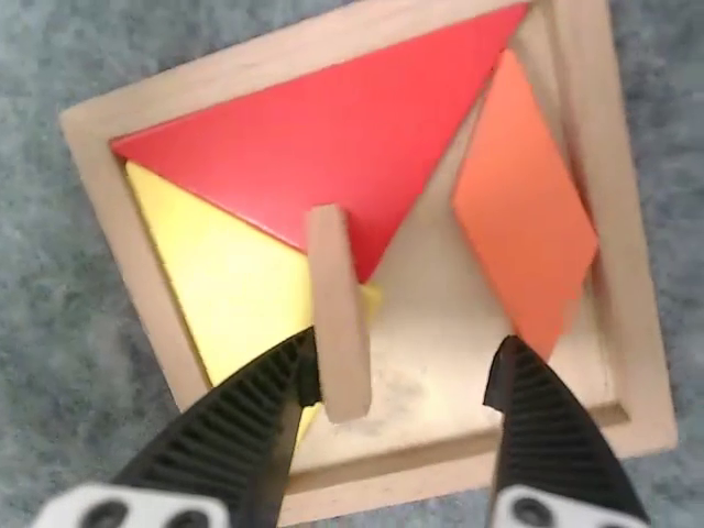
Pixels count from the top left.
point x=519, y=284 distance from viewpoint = 12.0 centimetres
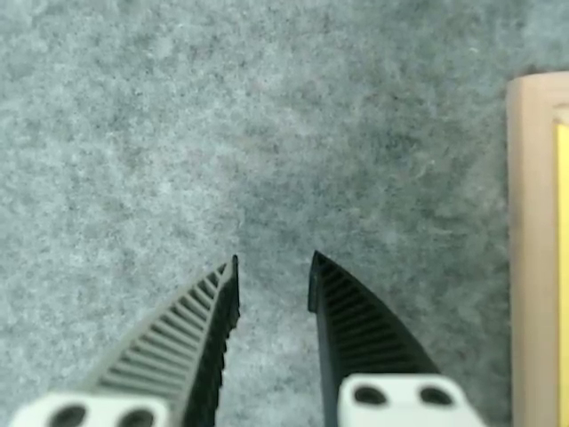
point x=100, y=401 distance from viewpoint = 7.3 centimetres
